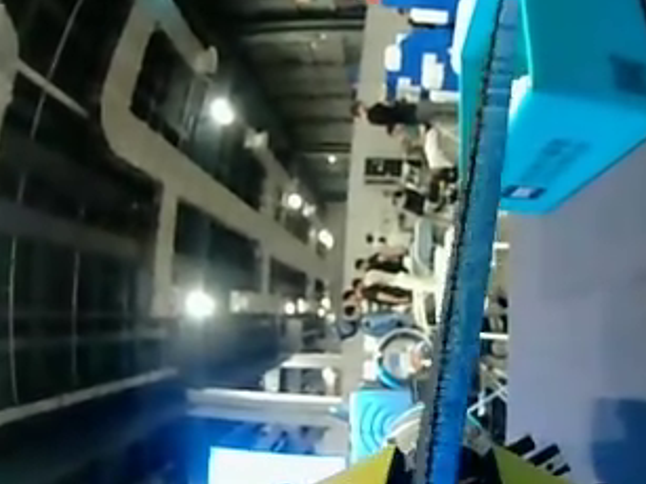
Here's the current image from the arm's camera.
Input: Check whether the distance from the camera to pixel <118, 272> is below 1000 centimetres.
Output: yes
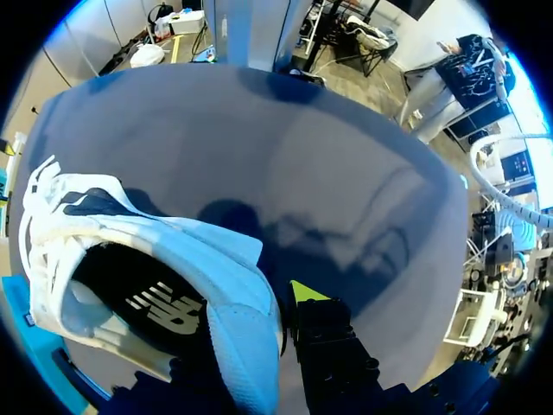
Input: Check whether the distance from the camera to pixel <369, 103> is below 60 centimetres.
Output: no
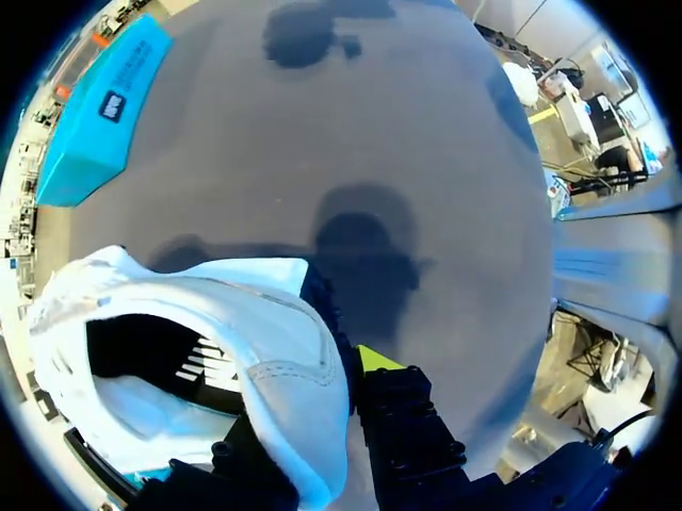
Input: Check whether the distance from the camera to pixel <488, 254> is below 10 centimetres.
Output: no
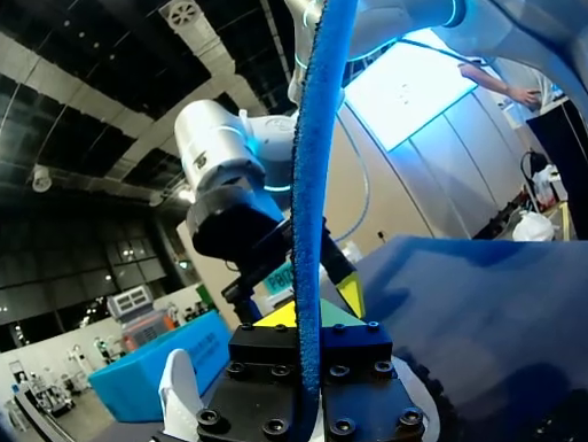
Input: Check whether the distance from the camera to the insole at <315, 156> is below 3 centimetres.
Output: no
